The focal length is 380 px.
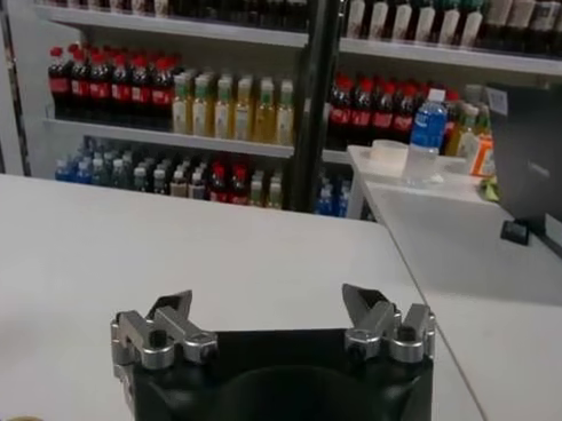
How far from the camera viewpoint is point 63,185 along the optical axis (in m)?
0.61

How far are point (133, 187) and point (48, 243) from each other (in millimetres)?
996

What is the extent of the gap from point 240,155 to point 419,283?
111.9 cm

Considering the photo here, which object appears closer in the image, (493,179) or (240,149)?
(493,179)

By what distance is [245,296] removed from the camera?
409 mm

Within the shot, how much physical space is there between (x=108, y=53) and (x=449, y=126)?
1193 mm

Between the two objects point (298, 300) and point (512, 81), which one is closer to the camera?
point (298, 300)

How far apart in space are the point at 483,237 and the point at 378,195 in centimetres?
20.9

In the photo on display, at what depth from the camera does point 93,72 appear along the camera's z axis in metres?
1.24

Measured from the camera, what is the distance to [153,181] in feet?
4.70

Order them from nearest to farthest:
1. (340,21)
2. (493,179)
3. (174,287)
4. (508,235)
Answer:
(174,287)
(508,235)
(493,179)
(340,21)

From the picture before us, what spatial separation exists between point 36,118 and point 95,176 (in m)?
0.27

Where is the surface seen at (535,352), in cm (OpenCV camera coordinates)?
(25.4, 14.3, 39.0)

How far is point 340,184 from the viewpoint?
1463mm

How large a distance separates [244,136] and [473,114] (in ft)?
2.50

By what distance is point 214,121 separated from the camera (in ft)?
4.28

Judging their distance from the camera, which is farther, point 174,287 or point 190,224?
point 190,224

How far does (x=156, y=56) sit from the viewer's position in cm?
128.2

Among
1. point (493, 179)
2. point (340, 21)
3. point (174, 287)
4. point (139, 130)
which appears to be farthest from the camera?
point (139, 130)

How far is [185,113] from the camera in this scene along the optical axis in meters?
1.28

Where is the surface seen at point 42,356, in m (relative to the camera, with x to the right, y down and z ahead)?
(-0.197, 0.121, 0.300)

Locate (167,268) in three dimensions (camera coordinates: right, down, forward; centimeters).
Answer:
(-13.4, 6.8, 43.8)

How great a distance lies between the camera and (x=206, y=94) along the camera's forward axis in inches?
50.24
